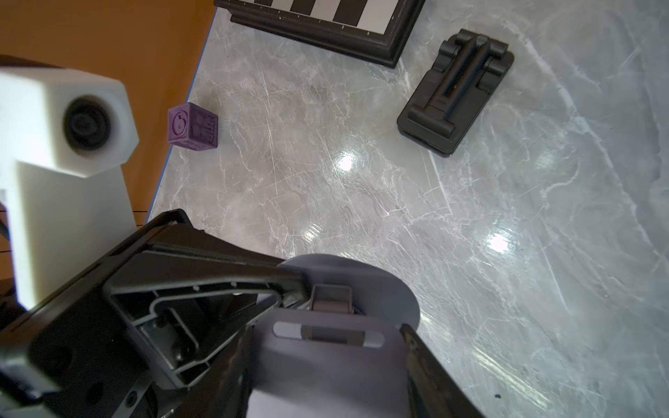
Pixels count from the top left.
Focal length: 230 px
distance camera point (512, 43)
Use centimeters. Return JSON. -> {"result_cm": 24.7}
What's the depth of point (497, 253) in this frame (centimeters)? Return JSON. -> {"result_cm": 24.5}
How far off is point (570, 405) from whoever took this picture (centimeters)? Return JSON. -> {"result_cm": 21.8}
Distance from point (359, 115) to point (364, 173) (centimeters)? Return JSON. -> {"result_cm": 7.4}
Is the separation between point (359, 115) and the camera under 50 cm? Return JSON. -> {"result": true}
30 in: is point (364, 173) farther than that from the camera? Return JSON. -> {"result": false}
